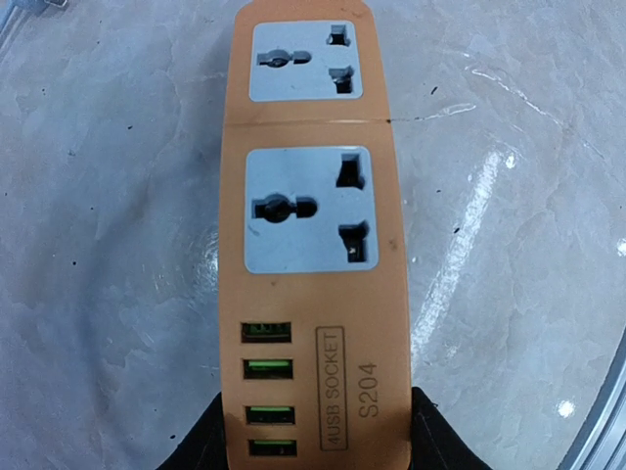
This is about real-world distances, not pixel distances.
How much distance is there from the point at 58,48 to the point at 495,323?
0.257m

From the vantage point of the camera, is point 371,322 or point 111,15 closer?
point 371,322

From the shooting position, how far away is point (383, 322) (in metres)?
0.083

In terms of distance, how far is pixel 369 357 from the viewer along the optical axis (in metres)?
0.081

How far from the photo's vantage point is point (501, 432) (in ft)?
0.425

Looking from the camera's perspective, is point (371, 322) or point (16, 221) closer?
point (371, 322)

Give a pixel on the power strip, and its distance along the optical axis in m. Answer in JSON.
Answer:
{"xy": [311, 244], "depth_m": 0.086}

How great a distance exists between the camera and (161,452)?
125 millimetres

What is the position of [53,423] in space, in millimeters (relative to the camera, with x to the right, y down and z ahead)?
(-134, 96, 123)

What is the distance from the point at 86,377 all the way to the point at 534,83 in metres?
0.257

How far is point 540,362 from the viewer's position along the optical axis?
132 millimetres

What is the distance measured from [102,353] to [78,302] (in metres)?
0.025

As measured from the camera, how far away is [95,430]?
0.406 ft

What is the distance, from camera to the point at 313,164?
9.0cm

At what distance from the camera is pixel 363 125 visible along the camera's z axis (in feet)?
0.304

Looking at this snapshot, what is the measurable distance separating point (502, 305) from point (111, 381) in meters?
0.174

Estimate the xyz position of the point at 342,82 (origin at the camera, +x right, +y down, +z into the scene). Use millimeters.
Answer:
(9, -47, 99)
